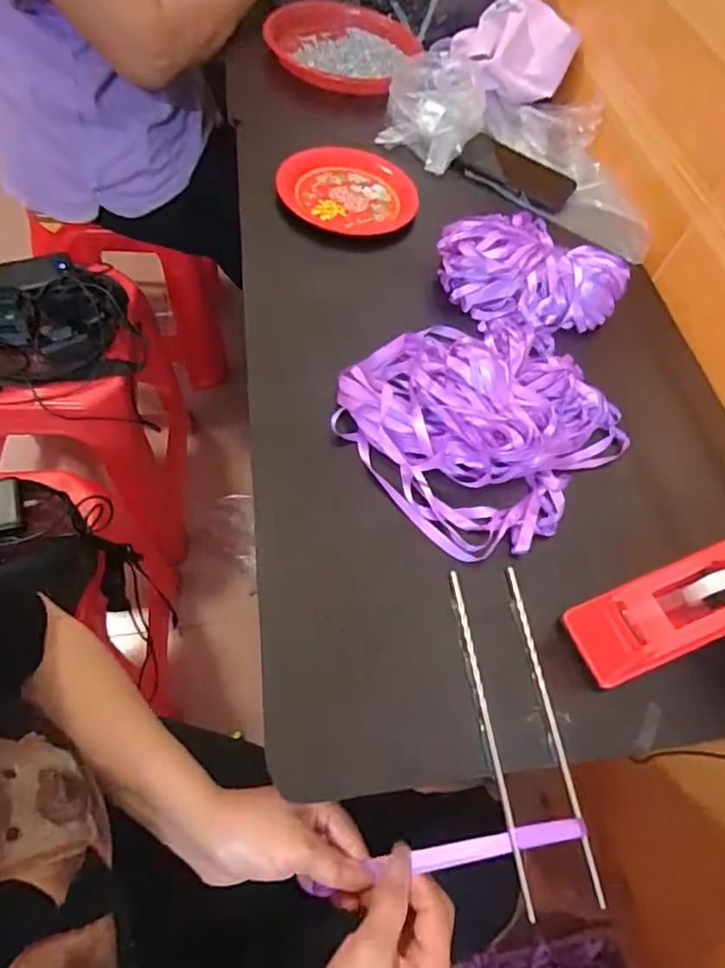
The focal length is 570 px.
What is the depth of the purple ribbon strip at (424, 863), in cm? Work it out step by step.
Opposite edges: (303, 888), (584, 826)
Actual size ≈ 19.3 cm
Size in the image = √((584 − 303)² + (888 − 826)²) = 288 px
Distance from the camera = focal length × actual size ÷ size in the image = 570 × 19.3 ÷ 288 = 38.2 cm
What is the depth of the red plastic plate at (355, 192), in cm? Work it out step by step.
Opposite edges: (275, 192), (418, 192)
Actual size ≈ 17.2 cm
Size in the image = 418 − 275 = 143 px
Distance from the camera = focal length × actual size ÷ size in the image = 570 × 17.2 ÷ 143 = 68.6 cm
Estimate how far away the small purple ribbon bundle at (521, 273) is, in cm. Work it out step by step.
Opposite edges: (438, 270), (629, 275)
Actual size ≈ 20.6 cm
Size in the image = √((629 − 438)² + (275 − 270)²) = 191 px
Distance from the camera = focal length × actual size ÷ size in the image = 570 × 20.6 ÷ 191 = 61.5 cm
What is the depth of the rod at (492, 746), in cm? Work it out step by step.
Opposite edges: (452, 572), (530, 924)
Actual size ≈ 25.1 cm
Size in the image = √((530 − 452)² + (924 − 572)²) = 361 px
Distance from the camera = focal length × actual size ÷ size in the image = 570 × 25.1 ÷ 361 = 39.6 cm
